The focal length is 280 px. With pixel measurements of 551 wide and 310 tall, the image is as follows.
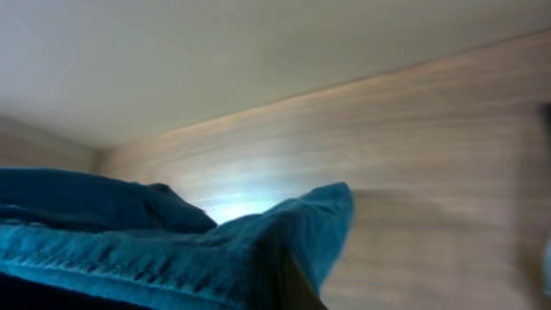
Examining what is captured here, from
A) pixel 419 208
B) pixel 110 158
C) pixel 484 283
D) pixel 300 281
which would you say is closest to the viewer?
pixel 300 281

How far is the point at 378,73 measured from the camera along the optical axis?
524mm

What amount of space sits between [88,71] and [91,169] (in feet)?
1.884

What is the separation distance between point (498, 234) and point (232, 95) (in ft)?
1.718

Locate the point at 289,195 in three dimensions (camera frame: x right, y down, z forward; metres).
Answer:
(0.032, 0.080, 0.536)

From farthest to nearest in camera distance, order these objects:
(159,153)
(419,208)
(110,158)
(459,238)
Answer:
(110,158) > (159,153) > (419,208) > (459,238)

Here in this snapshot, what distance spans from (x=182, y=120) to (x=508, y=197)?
2.300 ft

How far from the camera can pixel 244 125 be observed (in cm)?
66.8

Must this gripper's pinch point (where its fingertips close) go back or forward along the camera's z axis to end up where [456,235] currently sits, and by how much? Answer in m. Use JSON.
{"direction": "forward", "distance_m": 0.280}

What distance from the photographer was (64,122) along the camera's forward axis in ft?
2.733

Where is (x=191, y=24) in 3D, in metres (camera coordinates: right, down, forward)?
(-0.128, -0.204, 0.437)

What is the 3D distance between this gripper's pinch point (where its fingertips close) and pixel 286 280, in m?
0.029

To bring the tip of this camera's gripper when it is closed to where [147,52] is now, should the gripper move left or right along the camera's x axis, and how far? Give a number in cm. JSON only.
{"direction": "left", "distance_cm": 22.8}

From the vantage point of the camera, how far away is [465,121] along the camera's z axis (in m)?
0.418

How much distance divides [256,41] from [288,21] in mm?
69

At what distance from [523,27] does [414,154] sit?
235mm

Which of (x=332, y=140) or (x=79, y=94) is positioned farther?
(x=79, y=94)

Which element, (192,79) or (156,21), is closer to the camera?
(156,21)

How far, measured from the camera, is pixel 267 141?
61.4 centimetres

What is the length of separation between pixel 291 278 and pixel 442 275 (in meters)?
0.395

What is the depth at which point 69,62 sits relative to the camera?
552 mm

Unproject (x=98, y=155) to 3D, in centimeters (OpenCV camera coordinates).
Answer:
(-64.5, 0.5, 102.7)

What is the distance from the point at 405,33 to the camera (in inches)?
16.77

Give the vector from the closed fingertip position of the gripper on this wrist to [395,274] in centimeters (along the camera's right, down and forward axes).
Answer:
(17.6, 13.7, 30.2)

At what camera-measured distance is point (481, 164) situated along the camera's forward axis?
388mm

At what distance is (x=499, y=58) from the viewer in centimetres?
42.3

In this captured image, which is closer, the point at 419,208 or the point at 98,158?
the point at 419,208
